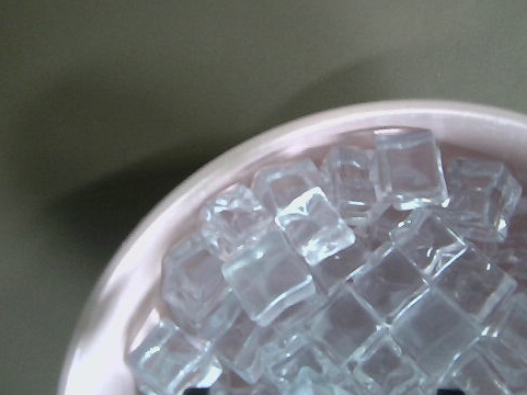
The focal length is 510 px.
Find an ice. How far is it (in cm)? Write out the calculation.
Location: (412, 181)
Endpoints: (378, 171), (440, 163)
Size in pixels = √((440 − 378)² + (171 − 163)²) = 63 px
Actual size ≈ 2.2 cm
Depth = focal length × actual size ÷ size in pixels = 510 × 2.2 ÷ 63 = 17.8 cm
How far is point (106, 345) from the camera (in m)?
0.17
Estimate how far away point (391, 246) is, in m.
0.18
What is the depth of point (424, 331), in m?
0.18
